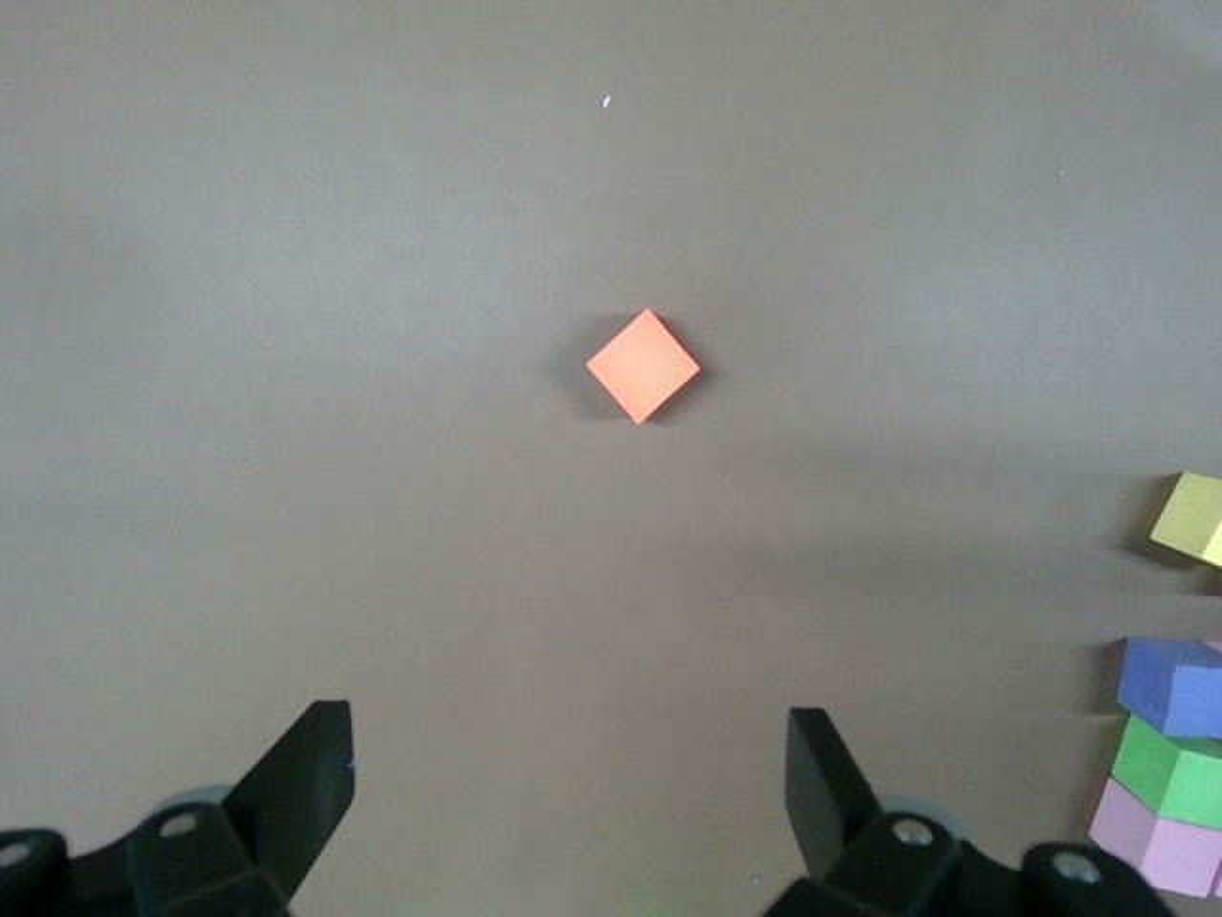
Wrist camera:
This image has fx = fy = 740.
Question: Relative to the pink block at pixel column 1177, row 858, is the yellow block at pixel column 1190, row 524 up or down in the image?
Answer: up

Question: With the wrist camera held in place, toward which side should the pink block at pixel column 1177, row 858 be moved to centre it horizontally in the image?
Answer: left

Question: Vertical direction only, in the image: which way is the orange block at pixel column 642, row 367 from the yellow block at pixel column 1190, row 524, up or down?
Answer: up

